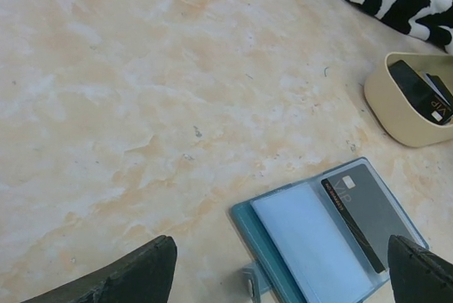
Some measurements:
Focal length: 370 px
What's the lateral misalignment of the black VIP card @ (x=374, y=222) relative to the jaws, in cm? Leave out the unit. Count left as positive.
-7.6

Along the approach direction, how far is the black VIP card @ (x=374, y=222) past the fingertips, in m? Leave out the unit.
0.099

